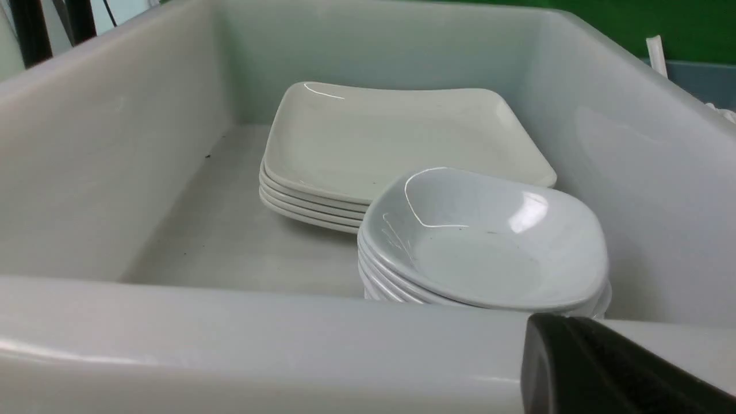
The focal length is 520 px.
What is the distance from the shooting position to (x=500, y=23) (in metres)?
0.55

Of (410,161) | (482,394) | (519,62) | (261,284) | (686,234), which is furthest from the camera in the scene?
(519,62)

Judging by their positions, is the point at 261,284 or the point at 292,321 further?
the point at 261,284

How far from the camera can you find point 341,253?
0.41 meters

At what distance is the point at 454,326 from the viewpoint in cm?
14.3

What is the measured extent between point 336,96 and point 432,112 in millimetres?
103

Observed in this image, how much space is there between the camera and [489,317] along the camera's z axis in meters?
0.15

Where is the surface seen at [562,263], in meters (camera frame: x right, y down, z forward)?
(0.106, 0.028, 0.288)

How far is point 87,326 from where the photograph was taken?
13.8 centimetres

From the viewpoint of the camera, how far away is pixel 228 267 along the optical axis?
0.38m

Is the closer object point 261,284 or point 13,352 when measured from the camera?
point 13,352

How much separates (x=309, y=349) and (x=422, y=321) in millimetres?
32

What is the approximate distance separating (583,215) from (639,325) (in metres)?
0.16

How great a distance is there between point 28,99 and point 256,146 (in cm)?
28.6

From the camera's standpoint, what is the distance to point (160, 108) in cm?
43.0

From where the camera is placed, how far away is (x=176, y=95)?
461 mm

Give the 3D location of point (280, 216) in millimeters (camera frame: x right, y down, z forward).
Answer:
(-77, 3, 446)

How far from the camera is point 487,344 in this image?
0.14 meters

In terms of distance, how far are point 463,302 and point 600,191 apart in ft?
0.68

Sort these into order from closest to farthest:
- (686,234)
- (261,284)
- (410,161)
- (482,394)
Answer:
(482,394), (686,234), (261,284), (410,161)

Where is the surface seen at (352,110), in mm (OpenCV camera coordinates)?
(-18, -108, 540)

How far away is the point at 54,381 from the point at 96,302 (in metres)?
0.02

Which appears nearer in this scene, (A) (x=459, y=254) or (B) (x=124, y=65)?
(A) (x=459, y=254)
